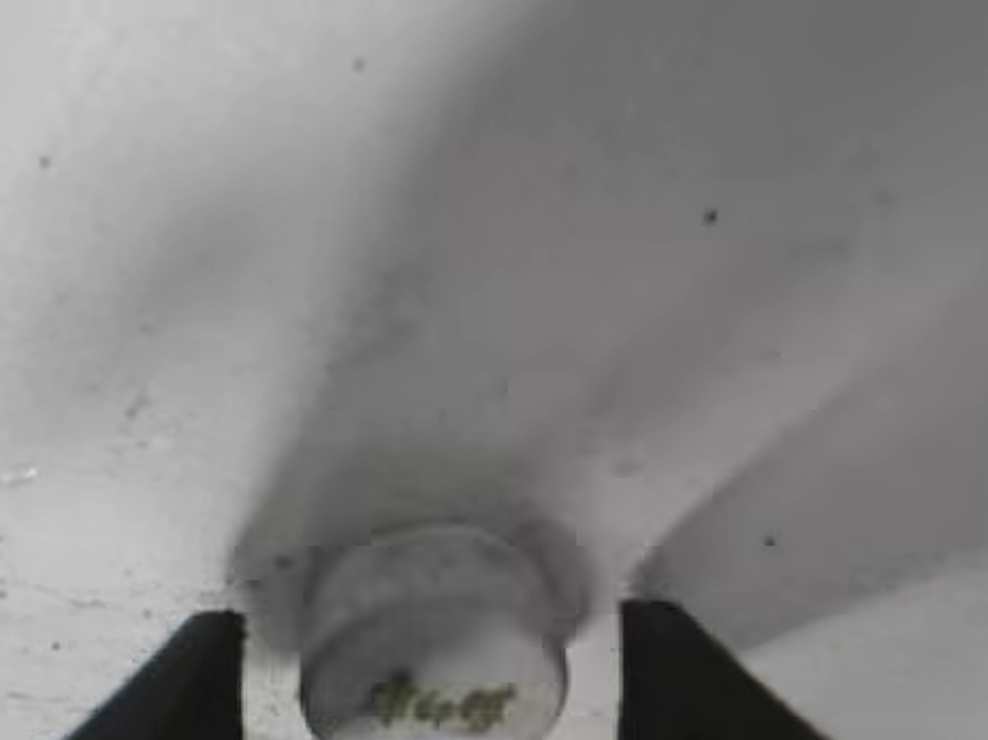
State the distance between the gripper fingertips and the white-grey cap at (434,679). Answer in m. roughly 0.019 meters
